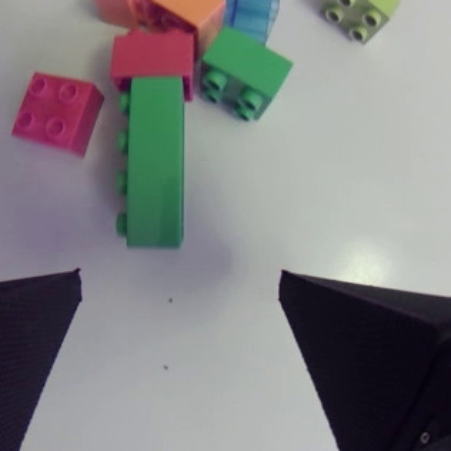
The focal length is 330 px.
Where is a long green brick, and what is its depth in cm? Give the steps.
Position in the image: (150, 142)
Endpoints: (149, 77), (149, 246)
Apparent size = 246 - 77 = 169 px
Physical size ≈ 6.1 cm
Depth = focal length · physical size / apparent size = 330 · 6.1 / 169 = 11.9 cm
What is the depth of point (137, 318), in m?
0.140
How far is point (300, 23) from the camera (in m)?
0.146
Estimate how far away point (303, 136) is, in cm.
14.3
